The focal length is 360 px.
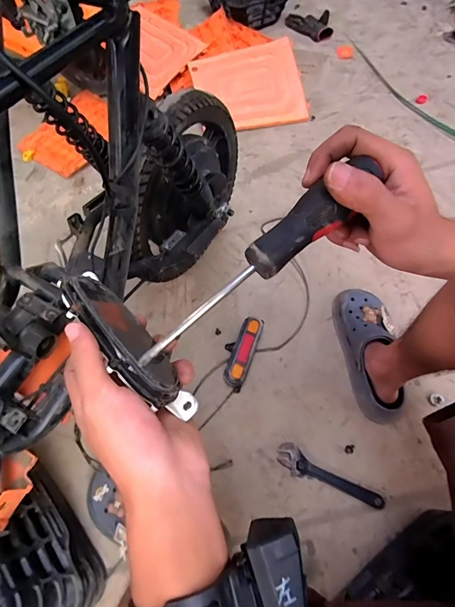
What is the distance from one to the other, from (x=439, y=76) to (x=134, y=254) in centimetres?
128.7

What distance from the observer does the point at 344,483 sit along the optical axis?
2.194 feet

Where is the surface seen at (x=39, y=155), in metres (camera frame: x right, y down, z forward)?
(-0.547, -0.433, 1.019)

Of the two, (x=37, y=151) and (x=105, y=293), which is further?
(x=37, y=151)

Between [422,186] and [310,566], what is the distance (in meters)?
0.637

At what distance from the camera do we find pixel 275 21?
4.562 feet

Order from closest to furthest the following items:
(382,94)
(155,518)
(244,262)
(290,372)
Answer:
(155,518) < (290,372) < (244,262) < (382,94)

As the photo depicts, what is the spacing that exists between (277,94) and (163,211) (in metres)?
0.711

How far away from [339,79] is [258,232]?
714mm

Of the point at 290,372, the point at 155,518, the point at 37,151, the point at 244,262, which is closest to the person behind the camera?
the point at 155,518

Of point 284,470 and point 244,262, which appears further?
point 244,262

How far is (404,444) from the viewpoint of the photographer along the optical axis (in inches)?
27.45

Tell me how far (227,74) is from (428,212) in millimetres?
1093

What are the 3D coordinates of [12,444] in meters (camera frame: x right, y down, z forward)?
(-0.272, 0.178, 0.460)

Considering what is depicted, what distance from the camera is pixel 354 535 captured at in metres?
0.641

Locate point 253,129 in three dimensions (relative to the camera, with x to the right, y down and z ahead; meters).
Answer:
(0.078, -0.535, 1.081)

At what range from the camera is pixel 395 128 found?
3.569ft

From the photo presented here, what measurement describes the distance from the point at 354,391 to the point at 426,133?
833 mm

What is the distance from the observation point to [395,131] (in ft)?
3.542

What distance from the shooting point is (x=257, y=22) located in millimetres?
1381

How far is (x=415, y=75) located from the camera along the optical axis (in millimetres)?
1236

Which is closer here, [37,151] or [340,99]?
[37,151]

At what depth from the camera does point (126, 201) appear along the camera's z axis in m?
0.394
